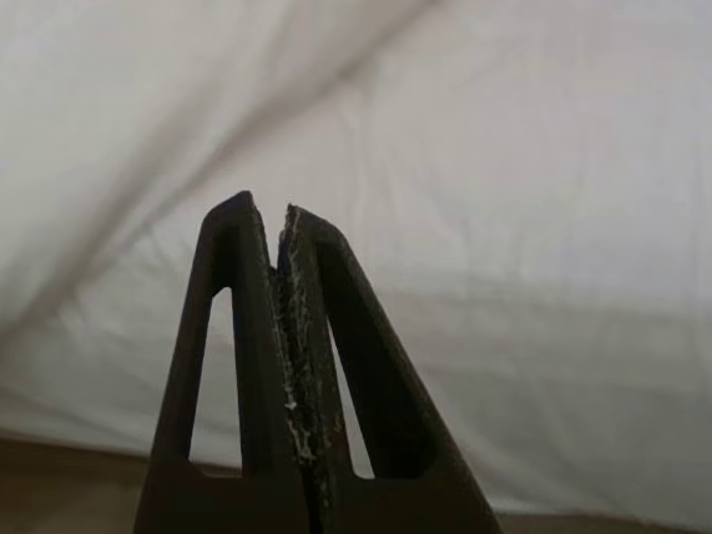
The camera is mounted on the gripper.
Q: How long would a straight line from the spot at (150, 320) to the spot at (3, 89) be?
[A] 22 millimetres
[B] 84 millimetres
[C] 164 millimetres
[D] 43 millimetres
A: C
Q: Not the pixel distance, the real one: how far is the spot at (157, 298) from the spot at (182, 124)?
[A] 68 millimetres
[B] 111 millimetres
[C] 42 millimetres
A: B
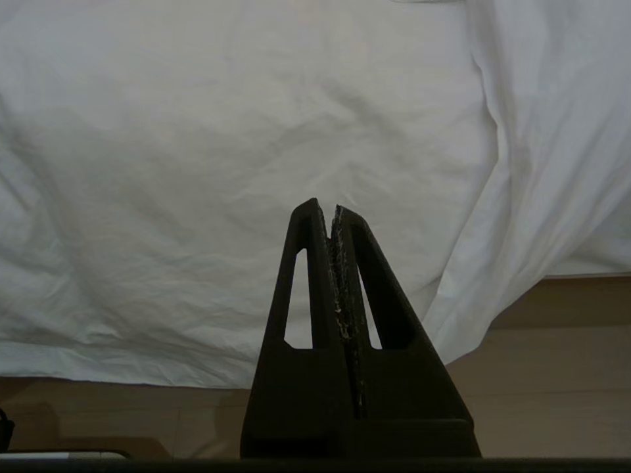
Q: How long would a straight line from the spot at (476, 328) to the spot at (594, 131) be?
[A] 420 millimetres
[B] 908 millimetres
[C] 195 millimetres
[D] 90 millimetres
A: C
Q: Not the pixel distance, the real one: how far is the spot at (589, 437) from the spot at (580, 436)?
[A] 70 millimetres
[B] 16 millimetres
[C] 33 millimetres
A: B
